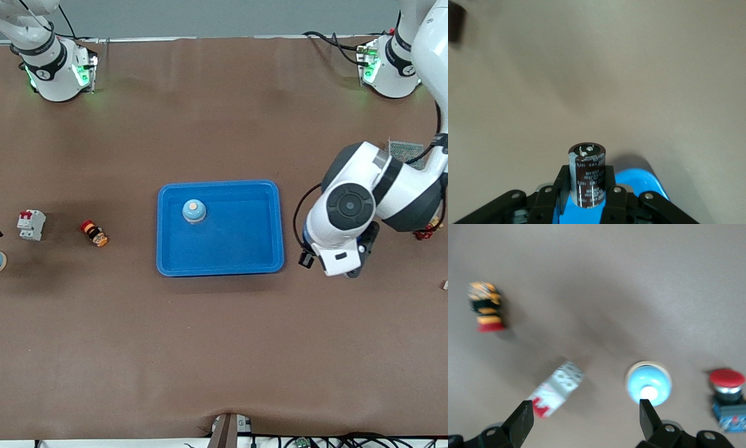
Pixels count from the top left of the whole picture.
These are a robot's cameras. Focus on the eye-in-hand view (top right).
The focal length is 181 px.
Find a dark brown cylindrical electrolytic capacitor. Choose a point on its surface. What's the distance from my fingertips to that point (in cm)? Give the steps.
Where the fingertips would meet: at (587, 182), depth ≈ 16.4 cm
Dark brown cylindrical electrolytic capacitor: at (586, 175), depth ≈ 13.5 cm
Ahead = object depth − fingertip depth = 13.5 − 16.4 = -2.9 cm
Right of the fingertips ≈ 0.1 cm
Down from the fingertips ≈ -1.6 cm
Distance = √(ahead² + right² + down²) = √((-2.9)² + 0.1² + (-1.6)²) = 3.3 cm
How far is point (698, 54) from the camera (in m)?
0.250
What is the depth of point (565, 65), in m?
0.283
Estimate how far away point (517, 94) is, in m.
0.305
